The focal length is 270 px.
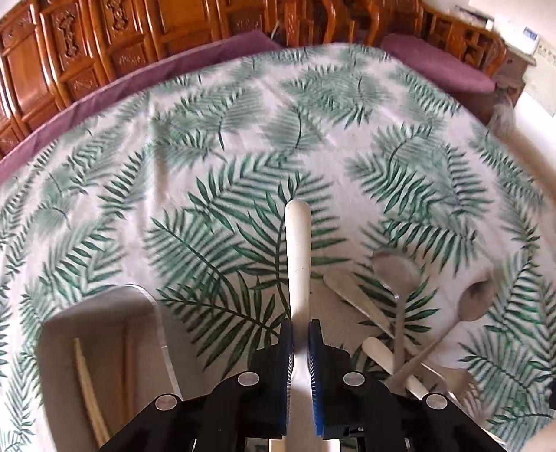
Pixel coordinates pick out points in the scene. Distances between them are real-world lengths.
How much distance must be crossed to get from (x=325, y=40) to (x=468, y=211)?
57.7 cm

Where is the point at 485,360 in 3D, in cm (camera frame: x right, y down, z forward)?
(16.9, 10.5, 14.8)

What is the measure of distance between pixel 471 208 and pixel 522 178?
16.0 cm

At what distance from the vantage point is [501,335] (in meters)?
0.156

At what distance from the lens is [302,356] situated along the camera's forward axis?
124 mm

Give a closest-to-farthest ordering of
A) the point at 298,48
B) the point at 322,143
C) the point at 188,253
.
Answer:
the point at 188,253, the point at 322,143, the point at 298,48

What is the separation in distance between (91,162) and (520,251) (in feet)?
1.825

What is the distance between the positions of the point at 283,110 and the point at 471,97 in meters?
0.887

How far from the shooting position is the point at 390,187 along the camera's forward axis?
0.817 ft

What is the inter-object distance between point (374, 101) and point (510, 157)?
234 mm

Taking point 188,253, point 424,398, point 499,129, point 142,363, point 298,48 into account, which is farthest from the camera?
point 499,129

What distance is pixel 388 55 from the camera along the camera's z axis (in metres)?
0.481

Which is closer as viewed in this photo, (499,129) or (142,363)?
(142,363)

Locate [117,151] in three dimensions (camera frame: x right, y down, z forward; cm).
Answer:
(-22.4, -11.0, 31.4)

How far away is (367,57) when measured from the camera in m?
0.462

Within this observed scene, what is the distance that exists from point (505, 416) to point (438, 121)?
1.252 ft

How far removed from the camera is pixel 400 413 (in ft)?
0.177

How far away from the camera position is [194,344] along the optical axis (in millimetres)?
175

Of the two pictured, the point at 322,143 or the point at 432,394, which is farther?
the point at 322,143

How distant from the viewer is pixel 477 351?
153mm

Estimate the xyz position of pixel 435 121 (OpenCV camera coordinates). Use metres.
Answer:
(0.226, -0.164, 0.324)

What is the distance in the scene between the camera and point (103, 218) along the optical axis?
0.817 feet

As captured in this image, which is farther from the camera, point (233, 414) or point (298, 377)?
point (298, 377)
